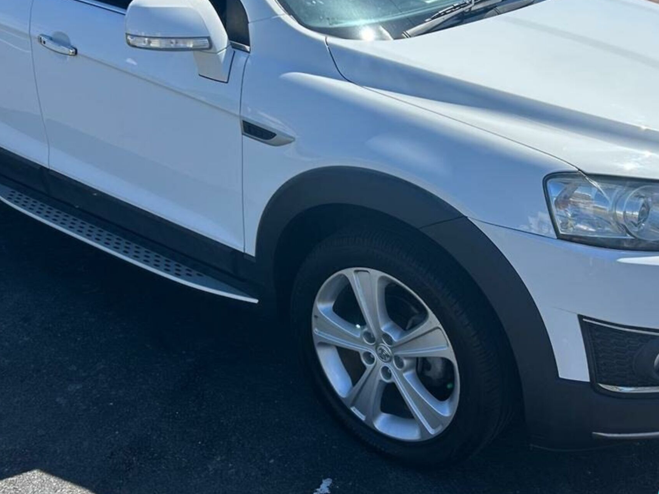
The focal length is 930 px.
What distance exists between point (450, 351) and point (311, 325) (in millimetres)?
566

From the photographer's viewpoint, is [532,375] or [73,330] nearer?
[532,375]

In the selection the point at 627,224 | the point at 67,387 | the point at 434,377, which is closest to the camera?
the point at 627,224

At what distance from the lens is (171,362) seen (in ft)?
11.9

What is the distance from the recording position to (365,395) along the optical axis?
3050 mm

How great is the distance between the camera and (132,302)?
409 centimetres

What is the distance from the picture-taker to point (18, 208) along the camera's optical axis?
4.07 meters

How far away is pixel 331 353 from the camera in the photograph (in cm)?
312

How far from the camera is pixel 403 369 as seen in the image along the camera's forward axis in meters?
2.92

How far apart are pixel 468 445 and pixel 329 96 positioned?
1129 millimetres

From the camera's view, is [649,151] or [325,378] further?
[325,378]

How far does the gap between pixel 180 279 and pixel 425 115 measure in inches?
48.3

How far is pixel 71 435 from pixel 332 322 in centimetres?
99

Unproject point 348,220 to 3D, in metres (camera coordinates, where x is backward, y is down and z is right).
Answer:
(-2.89, -0.08, 0.06)

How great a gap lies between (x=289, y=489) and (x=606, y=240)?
128 cm

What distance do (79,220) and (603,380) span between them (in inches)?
90.5

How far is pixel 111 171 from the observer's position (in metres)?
3.59

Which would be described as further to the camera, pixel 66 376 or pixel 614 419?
pixel 66 376

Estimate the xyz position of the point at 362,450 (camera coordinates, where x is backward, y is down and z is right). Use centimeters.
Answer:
(-313, 67, 11)

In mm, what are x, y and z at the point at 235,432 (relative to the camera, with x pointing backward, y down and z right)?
(-3225, 630, -317)

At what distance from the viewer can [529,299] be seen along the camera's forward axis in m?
2.47

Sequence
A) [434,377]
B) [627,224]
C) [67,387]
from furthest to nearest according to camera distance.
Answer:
[67,387] > [434,377] > [627,224]

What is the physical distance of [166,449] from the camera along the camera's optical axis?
3.15 meters
